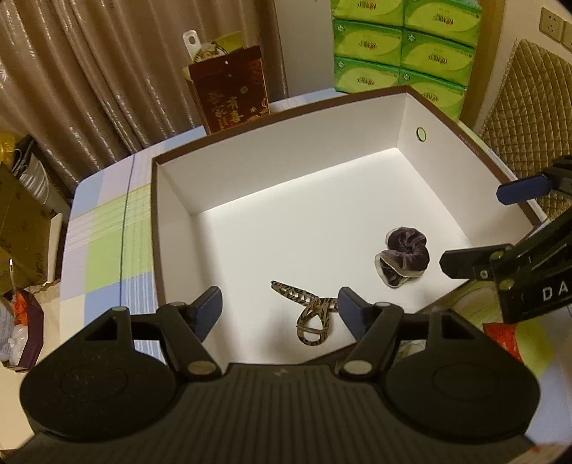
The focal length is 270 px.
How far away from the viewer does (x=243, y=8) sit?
0.86 meters

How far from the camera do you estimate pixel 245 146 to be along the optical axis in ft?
0.96

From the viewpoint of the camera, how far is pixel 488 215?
0.24 metres

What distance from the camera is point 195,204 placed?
331 mm

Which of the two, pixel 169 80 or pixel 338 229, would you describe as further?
pixel 169 80

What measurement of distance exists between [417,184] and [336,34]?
0.31 metres

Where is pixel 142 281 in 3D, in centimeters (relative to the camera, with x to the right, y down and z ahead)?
(-18.3, 6.9, 30.7)

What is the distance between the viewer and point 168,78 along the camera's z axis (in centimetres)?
98.7

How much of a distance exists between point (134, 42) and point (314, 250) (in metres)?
1.08

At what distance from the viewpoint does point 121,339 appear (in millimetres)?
66

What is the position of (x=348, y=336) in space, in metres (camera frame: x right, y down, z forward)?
(0.064, 0.108, 0.247)

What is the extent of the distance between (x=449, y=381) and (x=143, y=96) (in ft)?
4.31

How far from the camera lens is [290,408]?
0.05 meters

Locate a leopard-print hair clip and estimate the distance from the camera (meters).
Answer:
(307,311), 0.261 meters

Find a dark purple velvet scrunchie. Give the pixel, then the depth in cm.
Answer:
(404, 255), 25.3 cm

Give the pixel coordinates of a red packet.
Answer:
[504, 337]

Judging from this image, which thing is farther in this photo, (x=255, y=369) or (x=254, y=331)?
(x=254, y=331)

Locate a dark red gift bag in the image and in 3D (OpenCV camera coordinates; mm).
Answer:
(231, 93), at (-70, -179, 321)

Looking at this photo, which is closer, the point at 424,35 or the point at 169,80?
the point at 424,35

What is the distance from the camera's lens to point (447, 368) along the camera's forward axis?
0.05 meters

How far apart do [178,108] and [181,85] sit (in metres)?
0.12
